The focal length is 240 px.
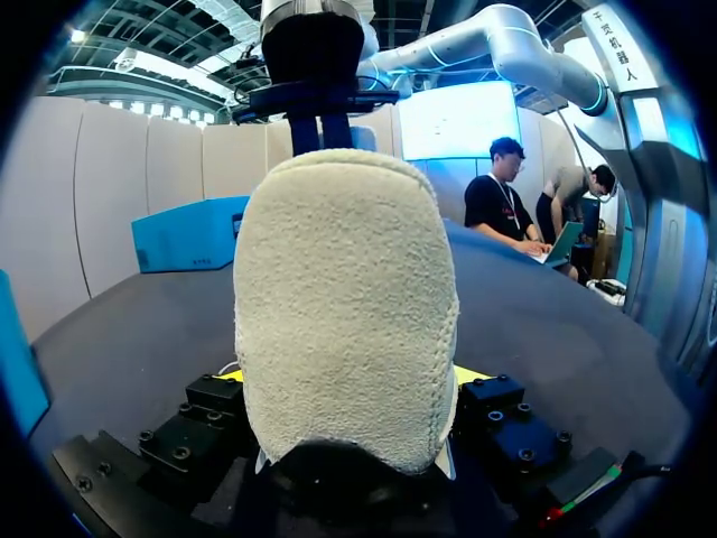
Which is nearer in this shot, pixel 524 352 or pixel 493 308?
pixel 524 352

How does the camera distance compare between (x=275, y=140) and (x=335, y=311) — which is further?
(x=275, y=140)

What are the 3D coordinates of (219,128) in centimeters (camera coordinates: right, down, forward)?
(-153.1, -163.1, 194.5)

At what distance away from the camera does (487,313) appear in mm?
219

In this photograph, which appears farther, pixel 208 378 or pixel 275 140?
pixel 275 140

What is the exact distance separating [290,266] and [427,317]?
32 millimetres

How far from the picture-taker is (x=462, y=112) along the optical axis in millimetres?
1402

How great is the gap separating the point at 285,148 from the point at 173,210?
2.460 m

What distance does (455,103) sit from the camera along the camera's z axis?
1.400 meters

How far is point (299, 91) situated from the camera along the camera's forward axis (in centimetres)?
13.6

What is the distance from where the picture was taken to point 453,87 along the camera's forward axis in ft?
4.409

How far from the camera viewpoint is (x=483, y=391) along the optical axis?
2.51 inches

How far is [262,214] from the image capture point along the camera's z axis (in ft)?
0.169

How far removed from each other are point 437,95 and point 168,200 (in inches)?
100.38

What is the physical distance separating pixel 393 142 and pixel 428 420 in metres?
2.405

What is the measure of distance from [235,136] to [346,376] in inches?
116.48

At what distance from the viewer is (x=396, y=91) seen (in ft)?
0.508

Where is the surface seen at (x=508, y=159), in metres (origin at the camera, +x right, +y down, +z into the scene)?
(0.843, -0.637, 1.005)

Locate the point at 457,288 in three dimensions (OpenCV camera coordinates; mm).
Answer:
(130, 18, 285)

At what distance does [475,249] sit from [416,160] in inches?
68.07

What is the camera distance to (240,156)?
223.8 cm

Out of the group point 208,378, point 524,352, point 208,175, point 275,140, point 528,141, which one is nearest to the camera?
point 208,378

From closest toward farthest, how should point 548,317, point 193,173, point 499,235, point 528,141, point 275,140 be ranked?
1. point 548,317
2. point 499,235
3. point 528,141
4. point 193,173
5. point 275,140
